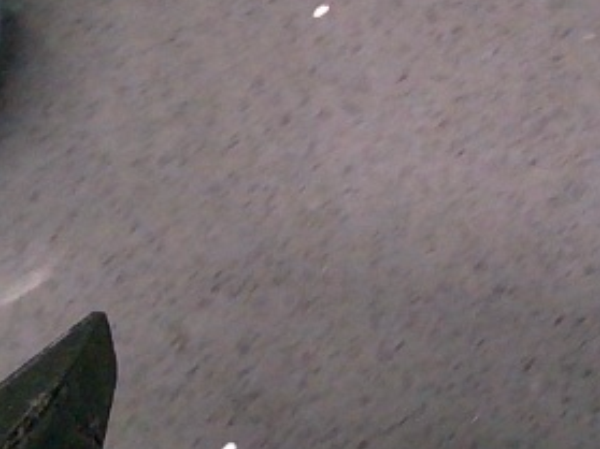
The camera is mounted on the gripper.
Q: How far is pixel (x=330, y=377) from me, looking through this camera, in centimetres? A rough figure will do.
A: 27
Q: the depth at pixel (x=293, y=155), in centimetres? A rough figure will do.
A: 29
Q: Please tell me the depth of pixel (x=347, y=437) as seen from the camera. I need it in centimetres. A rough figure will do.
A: 26
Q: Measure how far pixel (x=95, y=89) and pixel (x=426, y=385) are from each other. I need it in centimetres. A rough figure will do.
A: 15
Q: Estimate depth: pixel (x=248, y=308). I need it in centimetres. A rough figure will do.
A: 28
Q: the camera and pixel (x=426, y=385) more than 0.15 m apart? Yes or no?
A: yes
